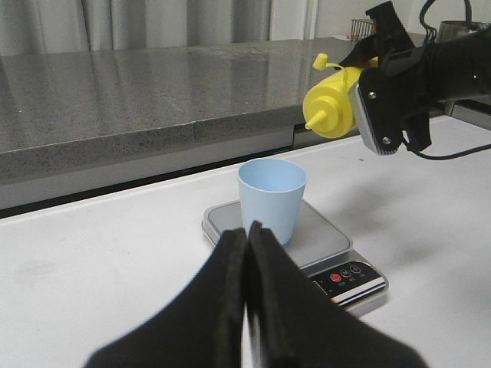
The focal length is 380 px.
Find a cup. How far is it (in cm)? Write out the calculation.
Position in the image: (271, 183)
Opposite edges: (239, 191), (299, 206)
Apparent span = √((299 - 239)² + (206 - 191)²) = 62 px
Actual span ≈ 6.6 cm
Distance = focal length × actual span / apparent span = 380 × 6.6 / 62 = 40.5 cm
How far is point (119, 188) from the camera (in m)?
0.598
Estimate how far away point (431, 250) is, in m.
0.492
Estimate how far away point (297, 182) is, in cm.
42.7
